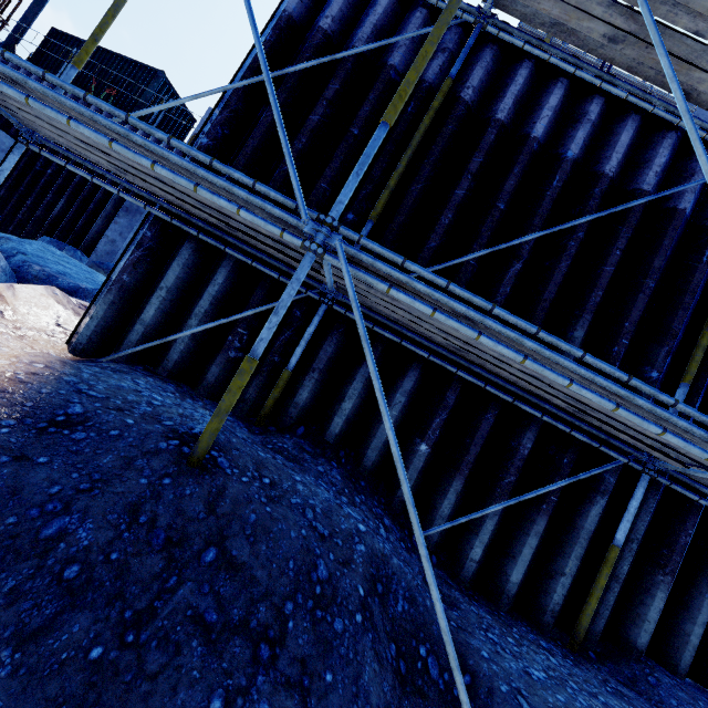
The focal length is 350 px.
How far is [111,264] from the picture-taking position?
9016 millimetres

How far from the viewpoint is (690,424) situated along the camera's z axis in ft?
7.91

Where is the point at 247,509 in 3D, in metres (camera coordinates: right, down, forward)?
(-0.69, 1.00, 2.28)

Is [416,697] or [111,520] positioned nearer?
[111,520]

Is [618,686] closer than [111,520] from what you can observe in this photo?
No

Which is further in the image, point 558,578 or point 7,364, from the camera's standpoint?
point 558,578

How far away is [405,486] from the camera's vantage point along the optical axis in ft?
7.50

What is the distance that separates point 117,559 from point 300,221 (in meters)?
2.22

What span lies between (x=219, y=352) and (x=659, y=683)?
18.7 ft

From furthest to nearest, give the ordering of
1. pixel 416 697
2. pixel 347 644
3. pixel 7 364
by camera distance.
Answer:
pixel 7 364
pixel 416 697
pixel 347 644

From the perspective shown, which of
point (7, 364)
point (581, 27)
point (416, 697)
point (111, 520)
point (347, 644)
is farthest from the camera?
point (581, 27)

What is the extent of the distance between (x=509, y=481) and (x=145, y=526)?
3.55 m

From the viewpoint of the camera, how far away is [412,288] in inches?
105

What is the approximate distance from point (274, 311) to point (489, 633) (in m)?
3.34

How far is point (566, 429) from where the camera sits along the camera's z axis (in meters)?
3.89

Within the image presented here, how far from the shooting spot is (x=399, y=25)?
4652mm

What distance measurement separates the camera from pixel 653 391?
243 cm

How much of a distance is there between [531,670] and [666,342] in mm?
3724

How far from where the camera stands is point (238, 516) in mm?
2213

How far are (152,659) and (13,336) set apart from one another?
369 centimetres

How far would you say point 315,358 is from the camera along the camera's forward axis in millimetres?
4051

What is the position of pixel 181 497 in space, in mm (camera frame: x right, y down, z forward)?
(-1034, 861, 2127)

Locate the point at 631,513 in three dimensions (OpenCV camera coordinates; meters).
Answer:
(2.98, 1.72, 3.80)
